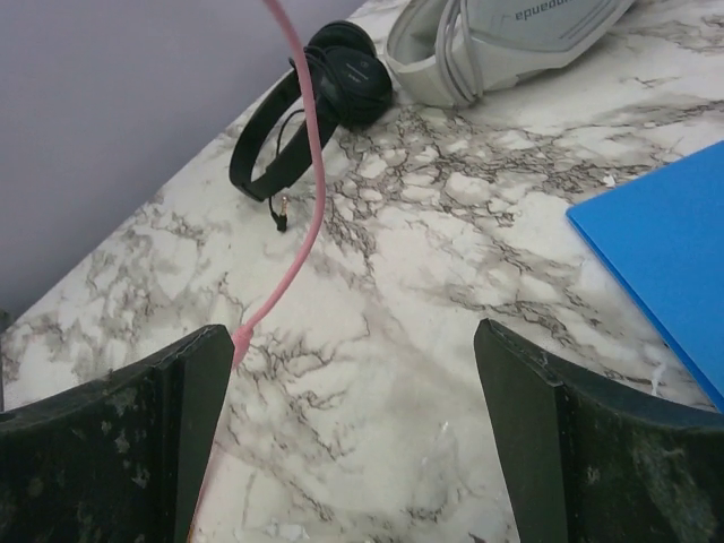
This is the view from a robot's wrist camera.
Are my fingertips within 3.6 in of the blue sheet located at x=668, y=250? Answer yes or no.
No.
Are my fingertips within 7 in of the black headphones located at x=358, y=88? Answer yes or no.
No.
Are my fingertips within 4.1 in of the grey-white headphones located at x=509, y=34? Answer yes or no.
No.
